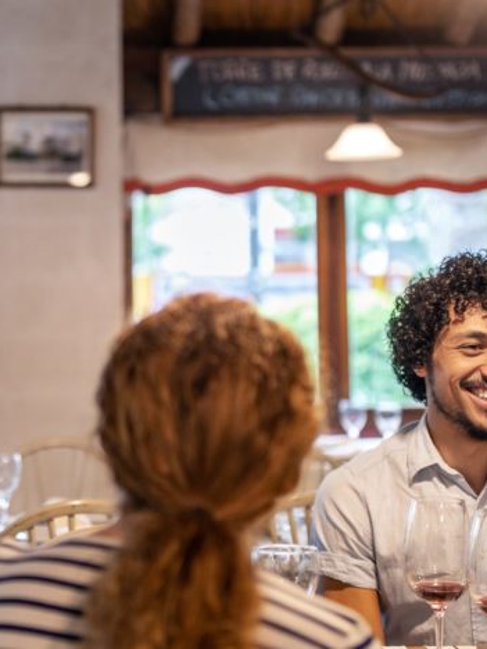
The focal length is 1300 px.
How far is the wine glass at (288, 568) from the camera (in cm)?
179.7
